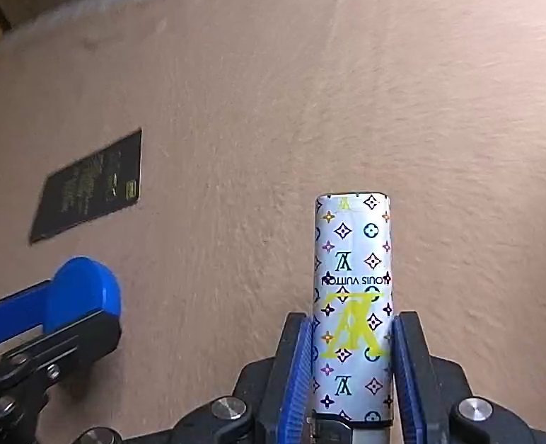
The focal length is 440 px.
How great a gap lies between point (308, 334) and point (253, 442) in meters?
0.04

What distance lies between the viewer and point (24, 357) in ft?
0.44

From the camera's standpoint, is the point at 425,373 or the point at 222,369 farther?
the point at 222,369

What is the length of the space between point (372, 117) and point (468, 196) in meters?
0.06

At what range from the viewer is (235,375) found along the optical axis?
17.8 cm

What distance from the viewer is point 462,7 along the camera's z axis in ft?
0.68

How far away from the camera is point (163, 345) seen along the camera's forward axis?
198 millimetres

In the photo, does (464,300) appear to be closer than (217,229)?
Yes

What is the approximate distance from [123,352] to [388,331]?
14.6 cm

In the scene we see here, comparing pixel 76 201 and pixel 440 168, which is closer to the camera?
pixel 440 168

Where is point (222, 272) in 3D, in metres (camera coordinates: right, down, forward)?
(-0.024, 0.023, 0.200)

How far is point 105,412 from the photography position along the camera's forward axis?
198mm

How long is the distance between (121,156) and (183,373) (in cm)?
14.1

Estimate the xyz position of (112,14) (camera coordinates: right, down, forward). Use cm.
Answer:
(-15.7, -18.9, 35.7)

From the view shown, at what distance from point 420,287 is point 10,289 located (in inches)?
10.44

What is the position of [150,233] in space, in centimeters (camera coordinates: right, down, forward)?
(-6.6, 0.6, 22.7)

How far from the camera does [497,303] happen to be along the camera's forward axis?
147 millimetres

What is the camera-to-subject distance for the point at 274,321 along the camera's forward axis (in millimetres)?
181

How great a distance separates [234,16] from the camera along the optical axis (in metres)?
0.28

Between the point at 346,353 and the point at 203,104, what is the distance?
18.1 centimetres

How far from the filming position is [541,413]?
0.408 ft

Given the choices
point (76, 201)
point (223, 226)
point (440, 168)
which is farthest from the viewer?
point (76, 201)

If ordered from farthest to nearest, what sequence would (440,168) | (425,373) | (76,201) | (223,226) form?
1. (76,201)
2. (223,226)
3. (440,168)
4. (425,373)
